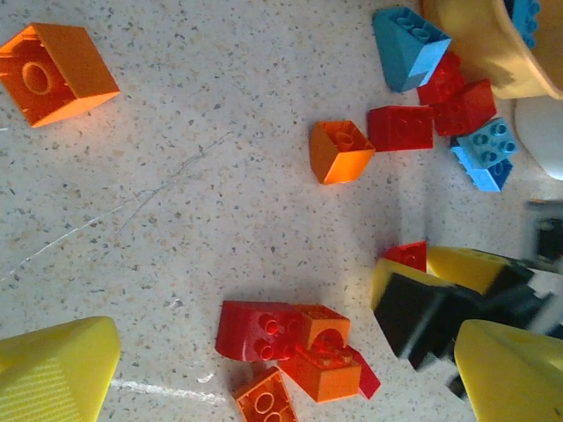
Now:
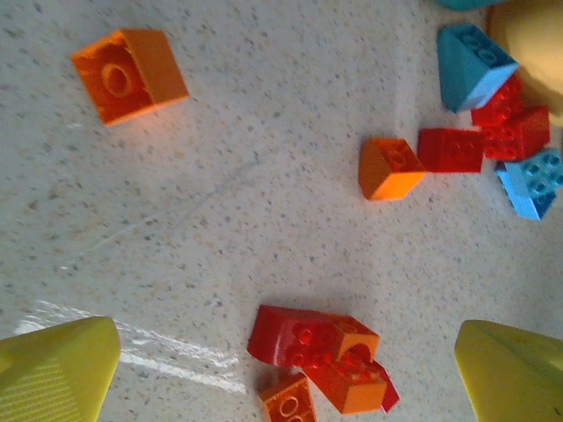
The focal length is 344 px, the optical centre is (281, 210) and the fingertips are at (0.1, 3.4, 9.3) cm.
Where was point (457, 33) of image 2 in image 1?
[391, 16]
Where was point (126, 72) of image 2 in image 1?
[45, 68]
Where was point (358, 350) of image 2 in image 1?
[331, 337]
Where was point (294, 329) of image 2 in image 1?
[260, 321]
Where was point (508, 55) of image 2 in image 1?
[442, 32]
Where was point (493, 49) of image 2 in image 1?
[427, 27]
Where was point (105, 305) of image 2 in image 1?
[54, 315]
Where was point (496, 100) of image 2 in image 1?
[438, 77]
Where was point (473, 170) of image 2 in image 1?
[425, 147]
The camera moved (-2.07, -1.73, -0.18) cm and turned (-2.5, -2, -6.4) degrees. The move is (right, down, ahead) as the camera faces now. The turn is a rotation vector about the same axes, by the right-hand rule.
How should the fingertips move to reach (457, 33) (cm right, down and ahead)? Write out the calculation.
Same point in image 1: (391, 16)
Lens distortion: small
Without the rotation = (391, 16) rotated by (2.5, 2, 6.4) degrees = (430, 8)
Shift in x = 430 - 457 = -27 px
Pixels from centre = 430 - 281 = 149 px
Depth = (focal length × move right - pixels from centre × move ahead) / shift = (344 × (-2.07) - 149 × (-0.18)) / (-27) = (-712.08 - (-26.82)) / (-27) = -685.26 / (-27) = 25.4 cm
Right of the camera ≈ 13.2 cm
Down from the camera ≈ -13.3 cm
Offset = (right, down, depth) - fingertips = (13.2, -13.3, 25.4) - (0.1, 3.4, 9.3) = (13.1, -16.7, 16.1) cm
Between the fingers? no
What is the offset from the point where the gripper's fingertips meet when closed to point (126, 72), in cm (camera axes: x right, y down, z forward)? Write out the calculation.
Same point in image 1: (45, 68)
Lens distortion: small
Without the rotation = (45, 68) rotated by (2.5, 2, 6.4) degrees = (76, 29)
Shift in x = 76 - 126 = -50 px
Pixels from centre = 76 - 281 = -205 px
Depth = (focal length × move right - pixels from centre × move ahead) / shift = (344 × (-2.07) - (-205) × (-0.18)) / (-50) = (-712.08 - 36.9) / (-50) = -748.98 / (-50) = 15.0 cm
Right of the camera = (x - centre x) × depth / focal length = (126 - 281) × 15.0 / 344 = -6.8 cm
Down from the camera = (y - centre y) × depth / focal length = (72 - 210) × 15.0 / 344 = -6.0 cm
Offset = (right, down, depth) - fingertips = (-6.8, -6.0, 15.0) - (0.1, 3.4, 9.3) = (-6.9, -9.4, 5.7) cm
Between the fingers? no
